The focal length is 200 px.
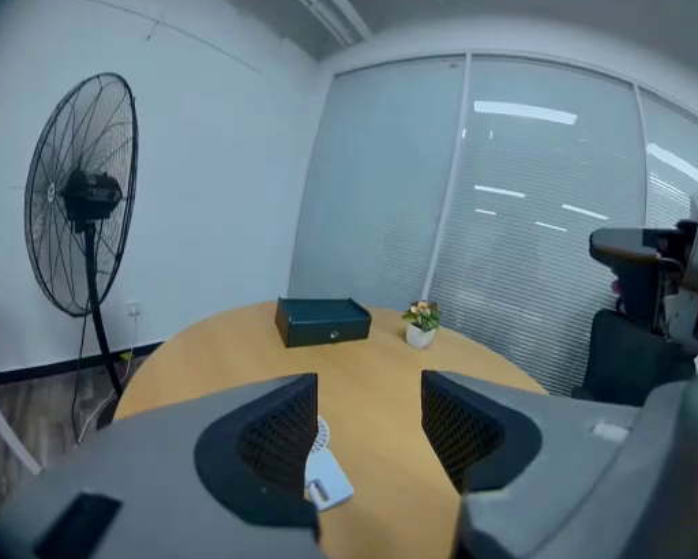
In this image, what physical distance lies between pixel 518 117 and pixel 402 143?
70.8 centimetres

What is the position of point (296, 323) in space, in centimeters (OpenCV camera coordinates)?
(-12.9, 10.8, 49.9)

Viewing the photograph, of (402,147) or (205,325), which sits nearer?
(205,325)

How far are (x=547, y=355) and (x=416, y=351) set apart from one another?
850mm

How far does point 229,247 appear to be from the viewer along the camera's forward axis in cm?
140.9

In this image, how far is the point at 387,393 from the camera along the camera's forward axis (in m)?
0.403

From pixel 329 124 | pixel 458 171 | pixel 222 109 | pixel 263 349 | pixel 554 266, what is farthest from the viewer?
pixel 329 124

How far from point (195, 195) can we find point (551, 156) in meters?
2.097

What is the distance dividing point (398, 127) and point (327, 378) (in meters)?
1.428

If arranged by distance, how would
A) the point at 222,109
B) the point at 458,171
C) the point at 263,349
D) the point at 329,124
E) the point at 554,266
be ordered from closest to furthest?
the point at 263,349, the point at 554,266, the point at 458,171, the point at 222,109, the point at 329,124

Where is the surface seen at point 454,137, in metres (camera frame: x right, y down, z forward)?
(0.589, -0.818, 0.930)

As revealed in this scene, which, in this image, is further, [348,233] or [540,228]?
[348,233]

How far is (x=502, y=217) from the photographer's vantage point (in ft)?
2.814

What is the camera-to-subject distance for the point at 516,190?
2.615ft

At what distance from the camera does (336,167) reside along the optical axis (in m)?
1.411

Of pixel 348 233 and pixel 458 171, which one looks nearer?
pixel 458 171

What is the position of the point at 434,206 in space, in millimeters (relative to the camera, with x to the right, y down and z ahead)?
(474, -411, 1051)

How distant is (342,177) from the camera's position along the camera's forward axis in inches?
54.60

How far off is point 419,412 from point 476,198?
104.7 cm

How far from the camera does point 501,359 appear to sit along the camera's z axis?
0.590m

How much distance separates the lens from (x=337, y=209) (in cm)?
143.1

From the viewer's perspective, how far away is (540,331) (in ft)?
2.565

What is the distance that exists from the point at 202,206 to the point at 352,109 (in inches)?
50.64
